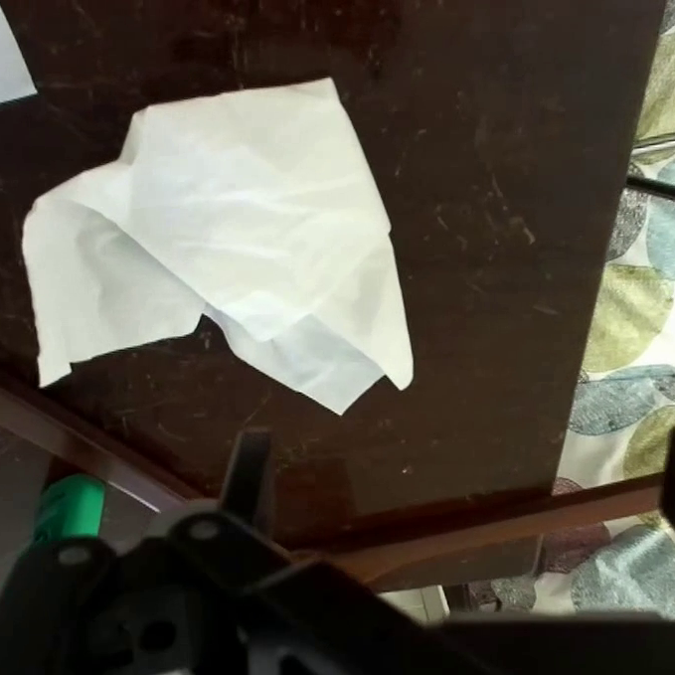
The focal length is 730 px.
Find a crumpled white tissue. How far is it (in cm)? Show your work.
Location: (261, 220)
Opposite edges: (30, 287), (390, 238)
Apparent size = √((390 - 30)² + (287 - 238)²) = 363 px
Real size ≈ 13.9 cm
Depth = focal length · real size / apparent size = 730 · 13.9 / 363 = 28.0 cm
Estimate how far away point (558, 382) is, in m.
0.38
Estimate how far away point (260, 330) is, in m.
0.31
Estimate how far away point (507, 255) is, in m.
0.33
